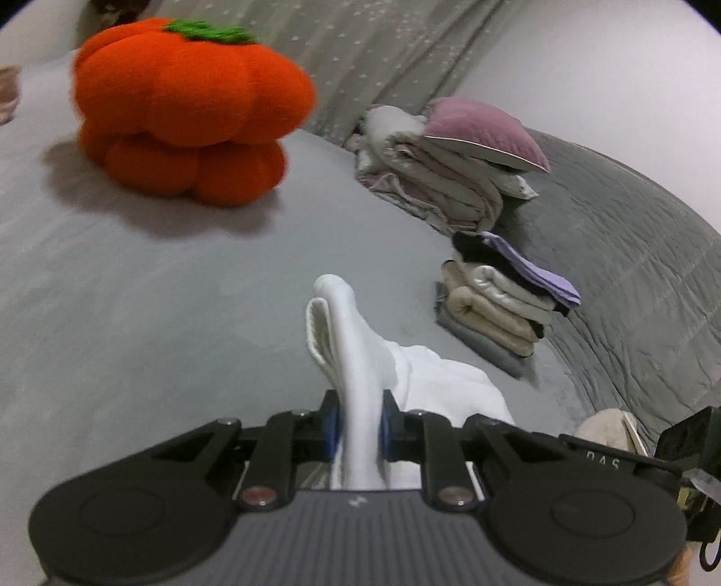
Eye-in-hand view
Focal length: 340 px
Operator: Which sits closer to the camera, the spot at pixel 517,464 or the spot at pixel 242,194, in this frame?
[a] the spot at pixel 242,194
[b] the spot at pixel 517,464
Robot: [b] the spot at pixel 517,464
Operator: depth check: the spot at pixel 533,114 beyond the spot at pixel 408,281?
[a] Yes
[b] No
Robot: [a] Yes
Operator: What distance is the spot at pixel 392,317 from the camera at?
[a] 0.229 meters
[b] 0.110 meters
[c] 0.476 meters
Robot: [c] 0.476 meters
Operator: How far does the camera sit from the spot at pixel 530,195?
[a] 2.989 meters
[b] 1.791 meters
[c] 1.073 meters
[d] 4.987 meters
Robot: [c] 1.073 meters
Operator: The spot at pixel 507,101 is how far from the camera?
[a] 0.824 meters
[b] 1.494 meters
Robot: [b] 1.494 meters
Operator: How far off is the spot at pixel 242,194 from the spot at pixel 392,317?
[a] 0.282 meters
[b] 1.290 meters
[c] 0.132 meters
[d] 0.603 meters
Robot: [a] 0.282 meters
